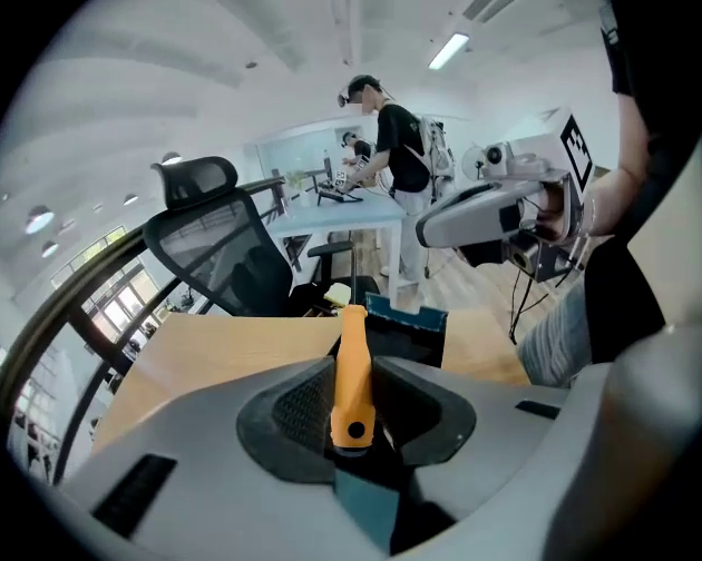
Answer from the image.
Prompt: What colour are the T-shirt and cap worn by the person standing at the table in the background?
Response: Both the T-shirt and the cap are black.

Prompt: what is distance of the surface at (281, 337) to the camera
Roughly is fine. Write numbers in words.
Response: Twenty-eight centimetres

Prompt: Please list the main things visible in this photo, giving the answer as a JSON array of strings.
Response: ["gripper", "screwdriver", "office chair", "desks", "people", "railing", "ceiling lights", "windows"]

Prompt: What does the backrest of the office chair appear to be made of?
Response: Mesh fabric on a plastic frame.

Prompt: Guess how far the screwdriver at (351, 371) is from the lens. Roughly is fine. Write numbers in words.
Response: Eleven centimetres

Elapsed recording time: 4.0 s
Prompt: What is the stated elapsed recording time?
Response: 4.0 seconds.

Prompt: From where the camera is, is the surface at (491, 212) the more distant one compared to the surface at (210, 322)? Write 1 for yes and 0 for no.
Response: 0

